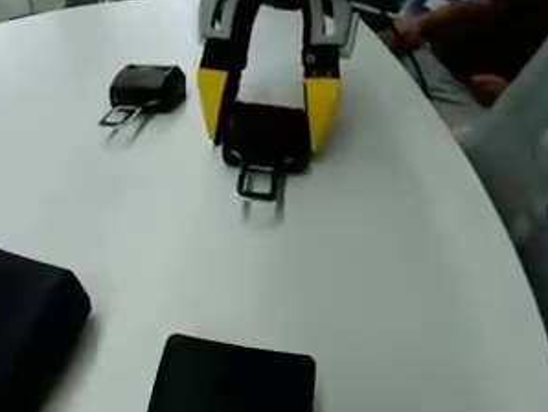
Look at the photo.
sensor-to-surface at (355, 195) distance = 8.9 inches
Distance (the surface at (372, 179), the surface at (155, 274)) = 5.7 inches
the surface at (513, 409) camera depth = 5.3 inches
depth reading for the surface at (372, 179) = 9.4 inches
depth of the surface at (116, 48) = 15.5 inches
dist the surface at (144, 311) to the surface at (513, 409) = 6.8 inches
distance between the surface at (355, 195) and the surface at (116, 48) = 12.9 inches
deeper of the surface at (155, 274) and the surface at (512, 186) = the surface at (512, 186)
